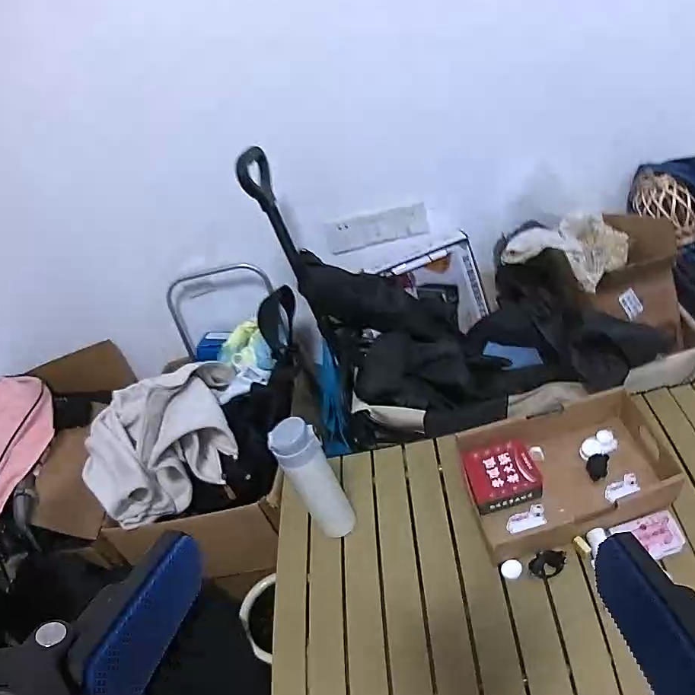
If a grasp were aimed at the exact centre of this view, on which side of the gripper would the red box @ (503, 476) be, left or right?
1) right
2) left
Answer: 1
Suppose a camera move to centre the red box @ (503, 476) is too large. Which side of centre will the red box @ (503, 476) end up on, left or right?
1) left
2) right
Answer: 1
